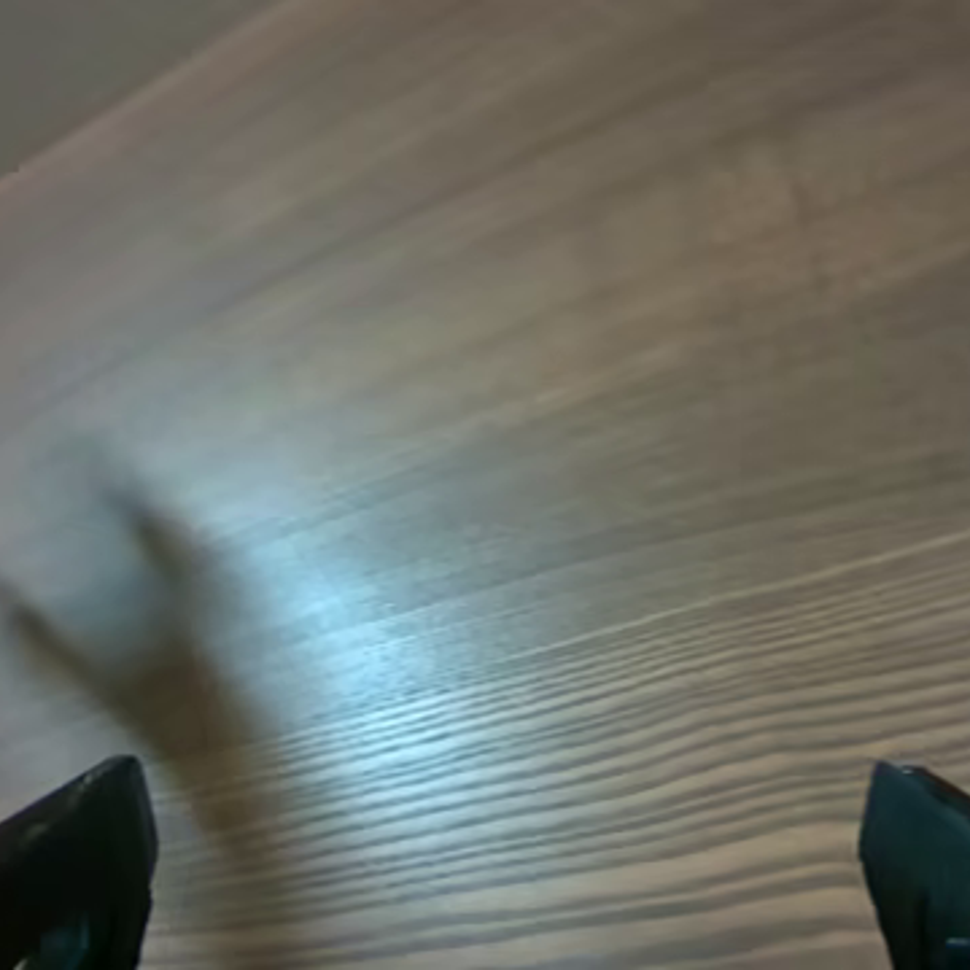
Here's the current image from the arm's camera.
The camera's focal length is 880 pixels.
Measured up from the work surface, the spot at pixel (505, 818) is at 0.00 metres.
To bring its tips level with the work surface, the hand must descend 0.31 metres.
